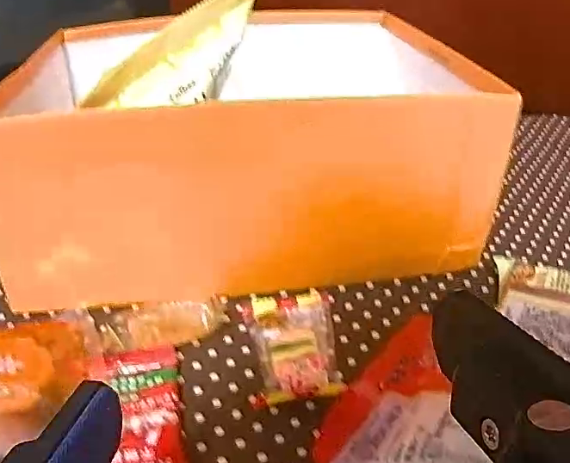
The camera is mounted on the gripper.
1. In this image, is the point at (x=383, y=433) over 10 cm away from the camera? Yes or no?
yes
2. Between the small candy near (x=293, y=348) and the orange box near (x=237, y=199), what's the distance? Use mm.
73 mm
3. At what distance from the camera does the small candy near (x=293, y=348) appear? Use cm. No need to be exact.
22 cm
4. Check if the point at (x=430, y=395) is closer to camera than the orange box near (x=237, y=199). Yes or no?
yes
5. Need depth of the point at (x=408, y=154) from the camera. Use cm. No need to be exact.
24 cm
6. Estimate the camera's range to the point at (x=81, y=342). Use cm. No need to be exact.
22 cm
